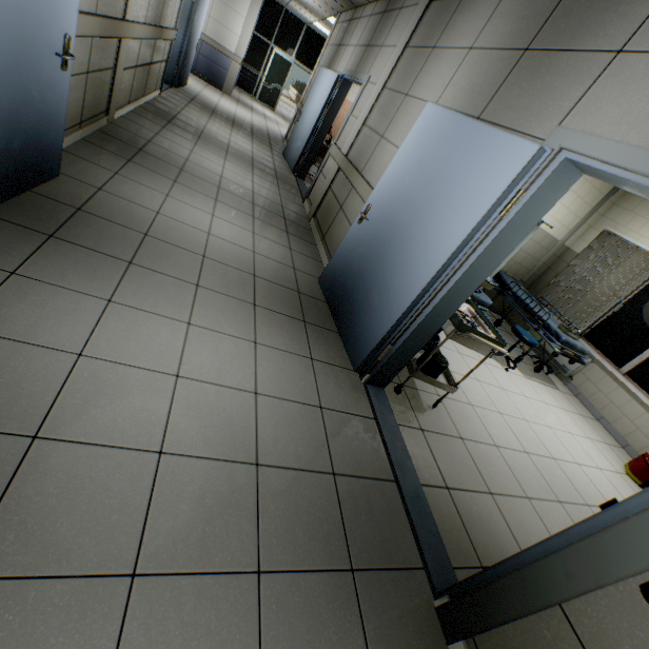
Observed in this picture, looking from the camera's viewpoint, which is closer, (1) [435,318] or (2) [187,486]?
(2) [187,486]

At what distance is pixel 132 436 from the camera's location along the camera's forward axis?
1.63m

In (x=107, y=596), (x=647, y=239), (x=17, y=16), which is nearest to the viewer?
(x=107, y=596)

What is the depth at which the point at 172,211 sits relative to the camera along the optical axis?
3.49 metres

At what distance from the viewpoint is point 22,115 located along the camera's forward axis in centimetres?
215

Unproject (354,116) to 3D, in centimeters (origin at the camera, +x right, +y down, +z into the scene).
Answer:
(47, -324, 527)

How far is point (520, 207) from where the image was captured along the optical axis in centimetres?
207

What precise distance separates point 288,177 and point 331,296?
460cm

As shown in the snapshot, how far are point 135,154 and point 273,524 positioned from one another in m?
4.38

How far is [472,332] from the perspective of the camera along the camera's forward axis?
2.68 meters

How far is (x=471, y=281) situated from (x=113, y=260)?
260 cm

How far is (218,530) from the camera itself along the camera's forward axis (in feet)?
4.98

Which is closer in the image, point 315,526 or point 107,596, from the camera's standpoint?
point 107,596

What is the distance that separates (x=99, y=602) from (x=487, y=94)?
378 cm

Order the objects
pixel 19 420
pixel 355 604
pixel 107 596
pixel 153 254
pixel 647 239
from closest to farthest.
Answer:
pixel 107 596, pixel 19 420, pixel 355 604, pixel 153 254, pixel 647 239

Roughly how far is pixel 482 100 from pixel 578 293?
17.2ft

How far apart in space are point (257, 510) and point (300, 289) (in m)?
2.38

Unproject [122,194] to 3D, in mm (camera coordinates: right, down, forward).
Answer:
(-1939, -1248, 3243)

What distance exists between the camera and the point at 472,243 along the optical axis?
7.49 ft

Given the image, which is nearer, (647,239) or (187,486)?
(187,486)

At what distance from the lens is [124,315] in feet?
7.08

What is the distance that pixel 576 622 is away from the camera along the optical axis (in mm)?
1286

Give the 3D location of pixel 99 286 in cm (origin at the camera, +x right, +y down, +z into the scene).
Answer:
(-149, -25, 223)
